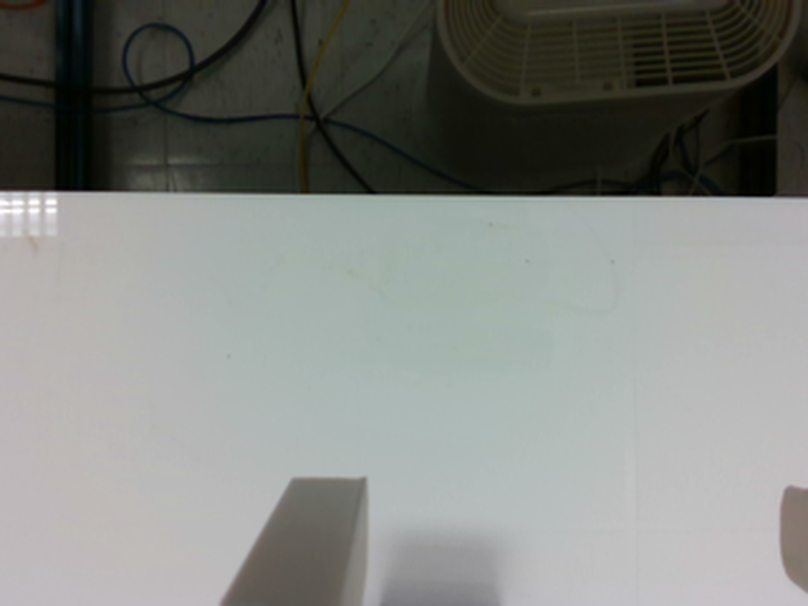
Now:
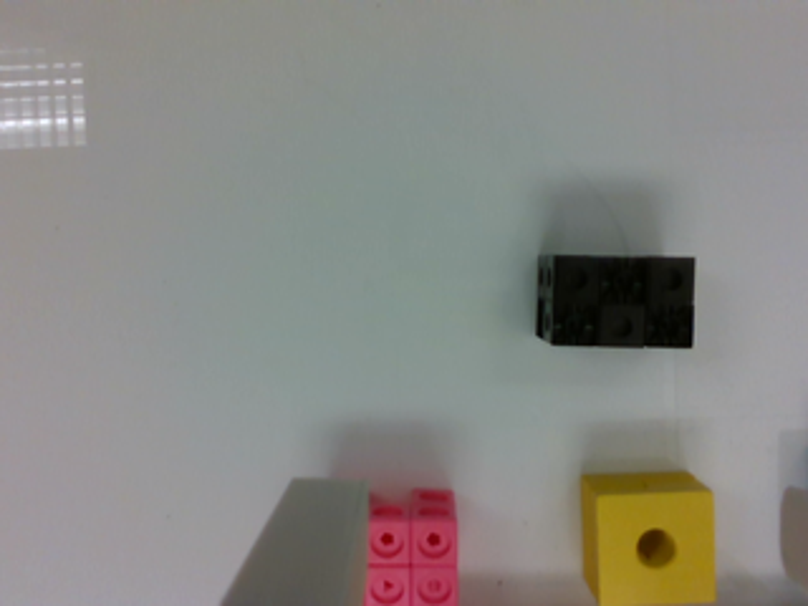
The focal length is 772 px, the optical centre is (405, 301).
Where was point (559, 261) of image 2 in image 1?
out of view
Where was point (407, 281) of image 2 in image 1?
out of view
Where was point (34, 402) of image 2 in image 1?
out of view
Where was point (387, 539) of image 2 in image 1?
out of view
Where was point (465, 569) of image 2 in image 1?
out of view
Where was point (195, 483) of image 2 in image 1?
out of view
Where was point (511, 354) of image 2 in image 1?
out of view
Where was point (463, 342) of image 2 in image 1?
out of view
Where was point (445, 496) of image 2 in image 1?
out of view
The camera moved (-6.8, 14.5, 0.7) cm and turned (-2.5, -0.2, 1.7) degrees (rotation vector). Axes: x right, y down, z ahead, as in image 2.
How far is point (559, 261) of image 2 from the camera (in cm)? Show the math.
Match in image 1: out of view, so can't triangulate
Depth by eye ≈ 32.0 cm
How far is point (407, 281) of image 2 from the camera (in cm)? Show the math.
Match in image 1: out of view, so can't triangulate
Depth by eye ≈ 35.6 cm
